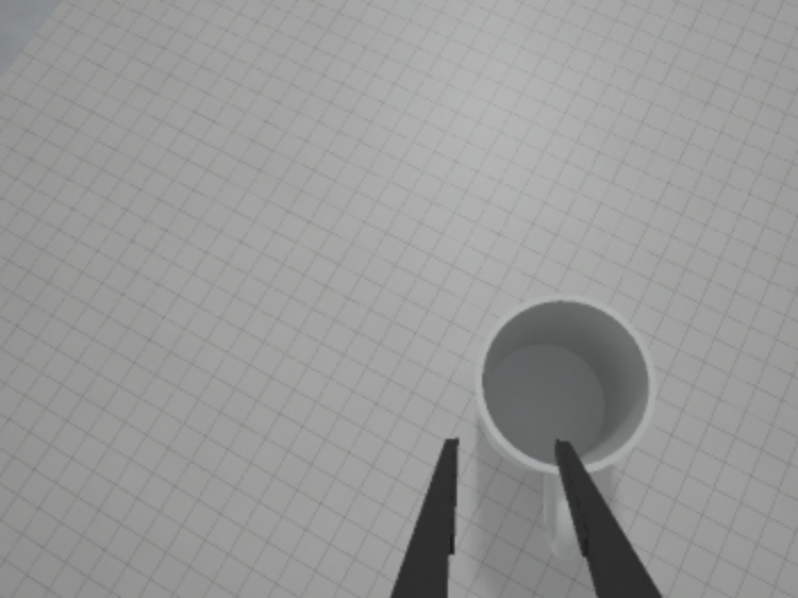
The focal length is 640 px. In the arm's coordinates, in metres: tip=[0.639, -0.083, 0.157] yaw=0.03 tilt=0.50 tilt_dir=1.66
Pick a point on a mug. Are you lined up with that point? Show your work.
Mug: pixel (564, 394)
Going straight down, the gripper lands at: (494, 457)
Gap right in the picture ≈ 0.039 m
Gap up in the picture ≈ 0.034 m
Picture right, in the arm's axes = (cos(yaw), sin(yaw)) = (cos(0.03), sin(0.03)) = (1.000, 0.030)
Picture up, in the arm's axes = (-sin(yaw), cos(yaw)) = (-0.030, 1.000)
Move = gap right · picture right + gap up · picture up = 0.039 · (1.000, 0.030) + 0.034 · (-0.030, 1.000) = (0.038, 0.035) m
Goal = tip + move = (0.639, -0.083) + (0.038, 0.035) = (0.677, -0.048) m
Length of the move = √(0.038² + 0.035²) = 0.052 m
Lined up (within 0.02 m)? 0.052 ≥ 0.02, so no
